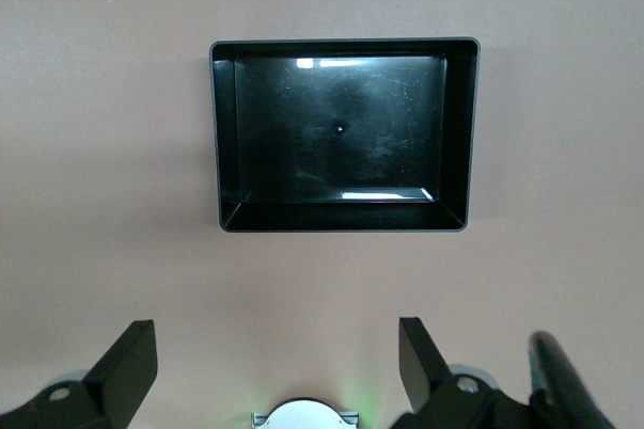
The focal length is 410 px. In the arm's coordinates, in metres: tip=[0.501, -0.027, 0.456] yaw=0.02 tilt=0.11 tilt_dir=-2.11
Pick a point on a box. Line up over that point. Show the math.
Box: at (223, 129)
Going straight down, the gripper lands at: (313, 148)
Gap right in the image ≈ -0.117 m
Gap up in the image ≈ 0.036 m
Image right, in the arm's axes = (cos(yaw), sin(yaw)) = (cos(0.02), sin(0.02)) = (1.000, 0.020)
Image up, in the arm's axes = (-sin(yaw), cos(yaw)) = (-0.020, 1.000)
Move = gap right * image right + gap up * image up = -0.117 * (1.000, 0.020) + 0.036 * (-0.020, 1.000) = (-0.118, 0.034) m
New position = tip + move = (0.501, -0.027) + (-0.118, 0.034) = (0.383, 0.007) m
Length of the move = sqrt((-0.118)^2 + 0.034^2) = 0.123 m
Already lined up (within 0.02 m)? 0.123 >= 0.02, so no
